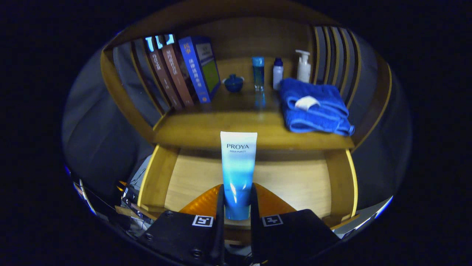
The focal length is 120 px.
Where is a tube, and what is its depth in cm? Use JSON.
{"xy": [238, 166], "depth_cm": 13.1}
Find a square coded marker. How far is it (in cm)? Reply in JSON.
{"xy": [202, 221], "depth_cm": 5.7}
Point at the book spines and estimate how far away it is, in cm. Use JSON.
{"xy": [191, 70], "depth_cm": 26.2}
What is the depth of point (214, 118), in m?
0.301
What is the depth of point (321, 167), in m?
0.277
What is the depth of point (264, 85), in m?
0.397
